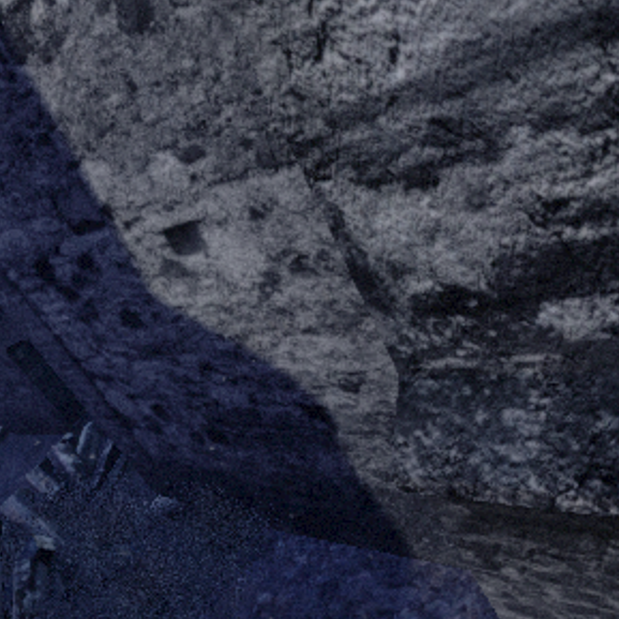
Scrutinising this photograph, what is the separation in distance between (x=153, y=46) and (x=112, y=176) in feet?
2.59

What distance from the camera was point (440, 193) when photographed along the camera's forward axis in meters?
1.19

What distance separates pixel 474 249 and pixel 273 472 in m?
3.42

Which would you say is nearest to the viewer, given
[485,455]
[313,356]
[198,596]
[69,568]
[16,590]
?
[485,455]

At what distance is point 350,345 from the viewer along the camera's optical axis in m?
3.21

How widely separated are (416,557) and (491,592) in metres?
2.63

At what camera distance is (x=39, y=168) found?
11.6 ft

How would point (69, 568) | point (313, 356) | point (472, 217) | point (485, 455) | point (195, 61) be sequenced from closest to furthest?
point (472, 217)
point (485, 455)
point (195, 61)
point (313, 356)
point (69, 568)

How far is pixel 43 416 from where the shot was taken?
8095 millimetres

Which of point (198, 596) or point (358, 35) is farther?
point (198, 596)

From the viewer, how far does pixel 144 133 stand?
3.00 meters

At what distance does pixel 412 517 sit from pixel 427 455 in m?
2.67

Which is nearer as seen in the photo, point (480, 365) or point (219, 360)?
point (480, 365)

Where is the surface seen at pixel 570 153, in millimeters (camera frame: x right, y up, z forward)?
(354, 208, 1048)

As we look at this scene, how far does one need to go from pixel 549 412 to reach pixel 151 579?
4.31 m

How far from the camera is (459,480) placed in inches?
52.6

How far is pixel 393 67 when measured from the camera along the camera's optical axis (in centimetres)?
110

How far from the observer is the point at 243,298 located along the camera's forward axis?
339 cm

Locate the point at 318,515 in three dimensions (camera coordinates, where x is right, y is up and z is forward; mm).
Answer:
(39, -1378, 4451)

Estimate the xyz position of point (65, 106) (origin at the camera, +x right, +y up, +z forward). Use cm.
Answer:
(-113, 91, 314)

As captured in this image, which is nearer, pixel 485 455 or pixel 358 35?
pixel 358 35

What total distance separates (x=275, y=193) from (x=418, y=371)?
5.12 ft

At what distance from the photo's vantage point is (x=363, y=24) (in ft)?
3.57
